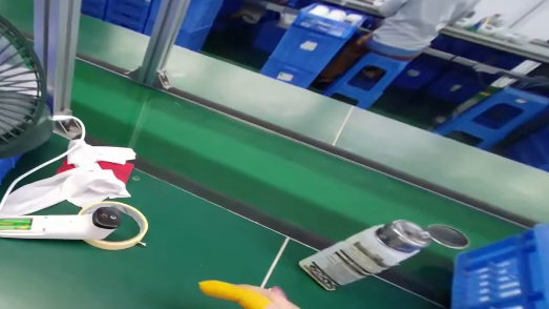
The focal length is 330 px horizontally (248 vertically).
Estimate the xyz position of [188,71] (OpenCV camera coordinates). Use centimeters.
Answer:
(-21.7, -28.9, 95.8)

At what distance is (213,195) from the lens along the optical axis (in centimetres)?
51.9

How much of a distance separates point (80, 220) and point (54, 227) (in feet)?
0.100

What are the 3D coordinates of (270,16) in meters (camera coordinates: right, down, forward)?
(-0.143, -1.806, 4.286)

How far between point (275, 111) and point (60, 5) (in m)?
0.570

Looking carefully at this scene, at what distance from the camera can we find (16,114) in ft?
0.892

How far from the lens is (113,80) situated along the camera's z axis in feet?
2.596

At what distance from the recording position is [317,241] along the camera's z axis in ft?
1.687

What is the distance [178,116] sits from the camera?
0.755 metres

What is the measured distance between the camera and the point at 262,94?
96.0 cm

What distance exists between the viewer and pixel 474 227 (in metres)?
0.742

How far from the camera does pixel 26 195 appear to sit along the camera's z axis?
331mm

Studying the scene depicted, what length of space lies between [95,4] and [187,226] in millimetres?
3332

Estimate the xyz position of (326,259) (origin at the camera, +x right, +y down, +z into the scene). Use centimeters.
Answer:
(6.4, 15.8, 42.4)

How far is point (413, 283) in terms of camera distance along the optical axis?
577mm
